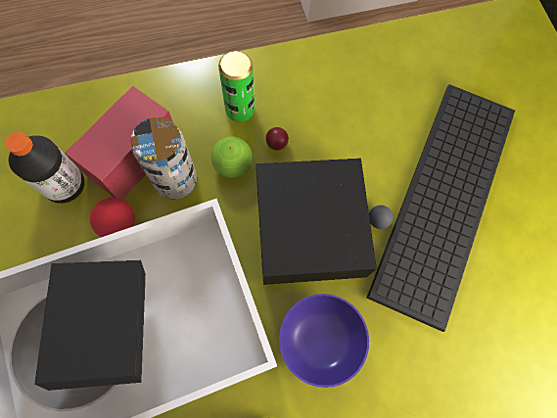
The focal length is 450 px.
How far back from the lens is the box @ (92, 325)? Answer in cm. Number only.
58.2

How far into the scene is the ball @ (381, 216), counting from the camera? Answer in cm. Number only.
73.0

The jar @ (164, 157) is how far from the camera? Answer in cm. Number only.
63.0

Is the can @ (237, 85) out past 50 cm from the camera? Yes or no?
yes

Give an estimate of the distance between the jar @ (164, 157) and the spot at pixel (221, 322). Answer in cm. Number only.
26.7

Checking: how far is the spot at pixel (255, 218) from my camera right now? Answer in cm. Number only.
76.4

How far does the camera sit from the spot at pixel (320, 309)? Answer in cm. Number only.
70.4

